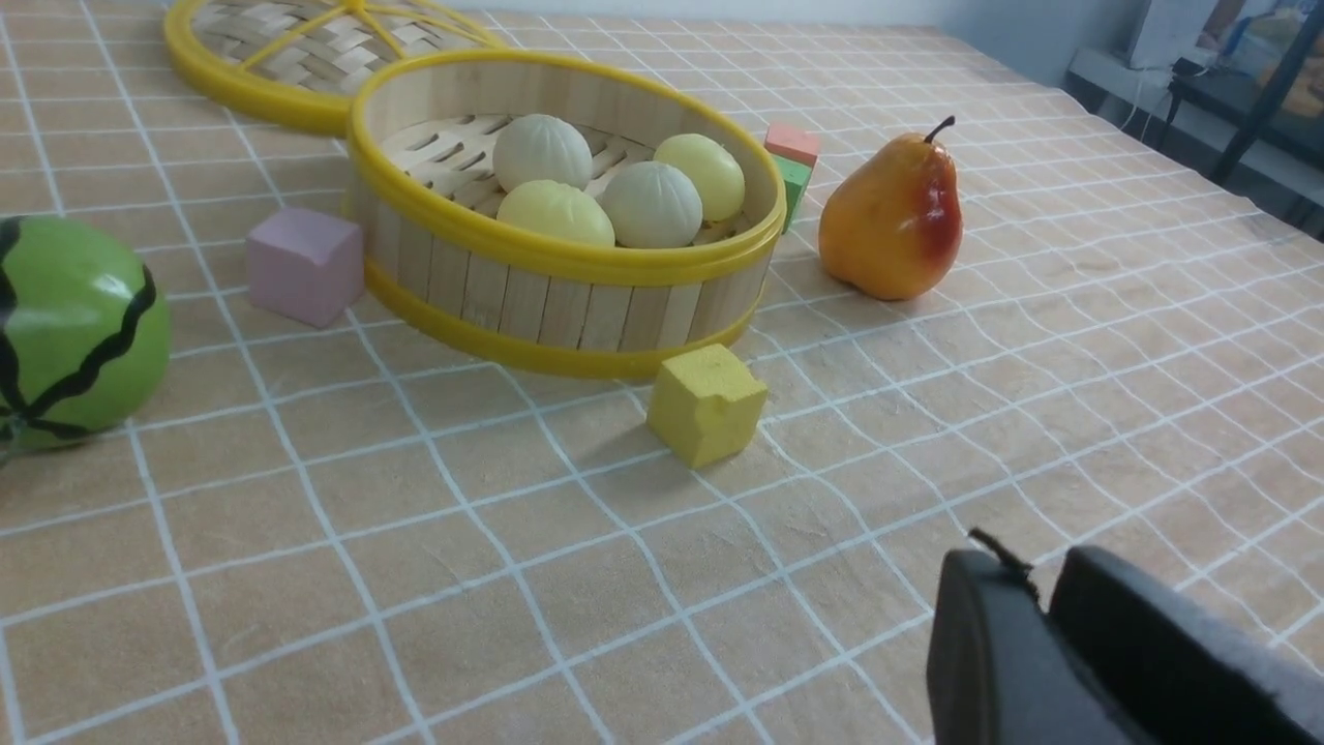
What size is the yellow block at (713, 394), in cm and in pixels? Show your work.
Real span ~ 4.8 cm
Edges: (665, 443), (743, 365)
Span in the image = sqrt((743 - 665)**2 + (443 - 365)**2) = 110 px
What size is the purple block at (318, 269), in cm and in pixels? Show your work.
Real span ~ 5.1 cm
Edges: (246, 245), (363, 284)
Span in the image = sqrt((363 - 246)**2 + (284 - 245)**2) = 123 px
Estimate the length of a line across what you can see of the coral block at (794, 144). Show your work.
Real span ~ 3.7 cm
Edges: (766, 133), (817, 154)
Span in the image = sqrt((817 - 766)**2 + (154 - 133)**2) = 55 px
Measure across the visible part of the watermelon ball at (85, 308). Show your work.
Real span ~ 7.0 cm
Edges: (85, 225), (85, 438)
Span in the image = 438 - 225 = 213 px
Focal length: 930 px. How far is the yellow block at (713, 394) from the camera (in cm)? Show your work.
Depth = focal length * real span / span in the image = 930 * 4.8 / 110 = 40.6 cm
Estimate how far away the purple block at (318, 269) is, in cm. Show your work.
Depth = focal length * real span / span in the image = 930 * 5.1 / 123 = 38.6 cm
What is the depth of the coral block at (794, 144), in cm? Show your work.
Depth = focal length * real span / span in the image = 930 * 3.7 / 55 = 62.6 cm
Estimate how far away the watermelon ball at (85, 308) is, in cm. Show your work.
Depth = focal length * real span / span in the image = 930 * 7.0 / 213 = 30.6 cm
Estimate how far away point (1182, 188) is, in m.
0.909
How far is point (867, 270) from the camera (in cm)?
53.2
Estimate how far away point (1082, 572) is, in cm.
10.7
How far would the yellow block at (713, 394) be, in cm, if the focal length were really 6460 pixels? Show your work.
Depth = focal length * real span / span in the image = 6460 * 4.8 / 110 = 281.9 cm
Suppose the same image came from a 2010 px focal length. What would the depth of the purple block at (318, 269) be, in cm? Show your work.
Depth = focal length * real span / span in the image = 2010 * 5.1 / 123 = 83.3 cm
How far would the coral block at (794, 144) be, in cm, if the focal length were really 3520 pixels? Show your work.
Depth = focal length * real span / span in the image = 3520 * 3.7 / 55 = 236.8 cm
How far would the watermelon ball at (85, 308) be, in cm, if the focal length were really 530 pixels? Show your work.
Depth = focal length * real span / span in the image = 530 * 7.0 / 213 = 17.4 cm
